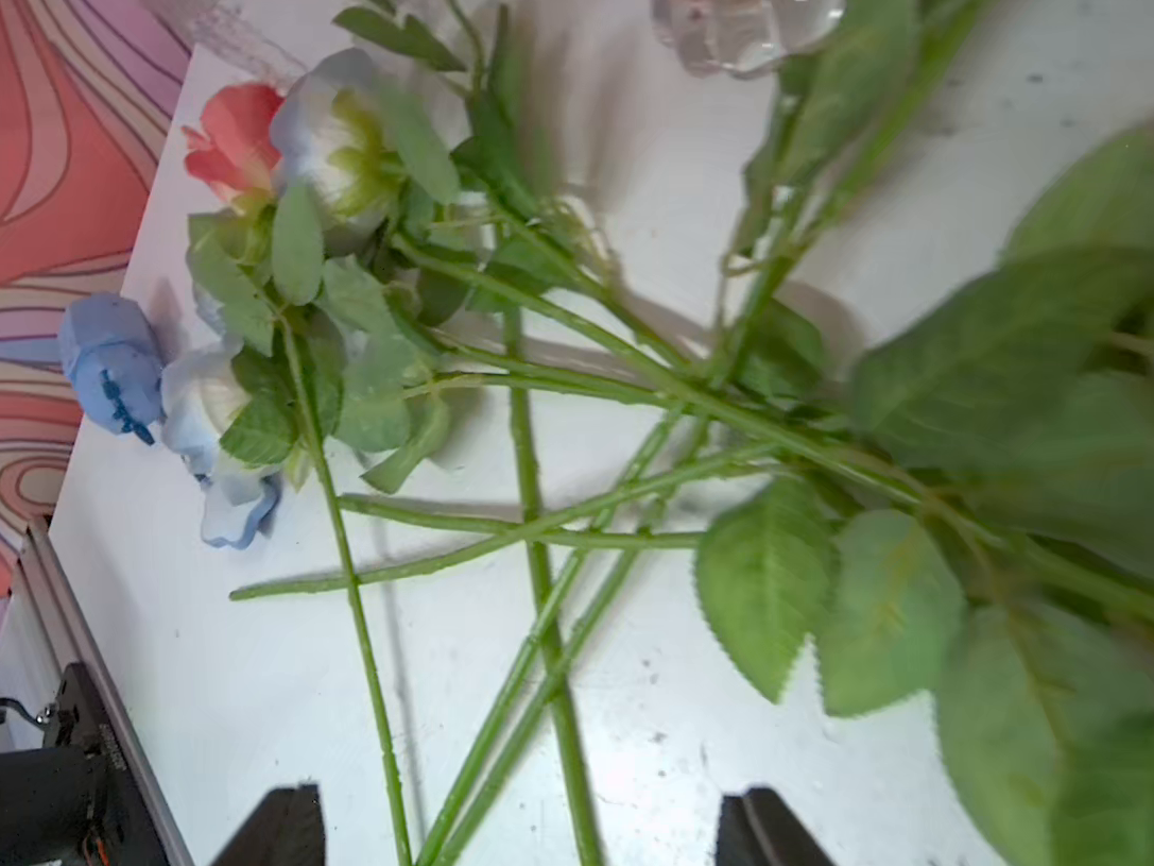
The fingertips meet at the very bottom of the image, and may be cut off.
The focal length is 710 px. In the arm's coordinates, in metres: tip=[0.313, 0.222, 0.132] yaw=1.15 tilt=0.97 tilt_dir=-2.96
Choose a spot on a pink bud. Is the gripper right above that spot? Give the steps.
Pink bud: pixel (236, 141)
Going straight down, the gripper lands at: (844, 742)
Offset right in the image ≈ -0.230 m
Offset up in the image ≈ 0.237 m
Image right, in the arm's axes = (cos(yaw), sin(yaw)) = (cos(1.15), sin(1.15)) = (0.408, 0.913)
Image up, in the arm's axes = (-sin(yaw), cos(yaw)) = (-0.913, 0.408)
Move = offset right × image right + offset up × image up = -0.230 × (0.408, 0.913) + 0.237 × (-0.913, 0.408) = (-0.310, -0.113) m
New position = tip + move = (0.313, 0.222) + (-0.310, -0.113) = (0.003, 0.109) m
Length of the move = √((-0.310)² + (-0.113)²) = 0.330 m
Lined up (within 0.02 m)? 0.330 ≥ 0.02, so no
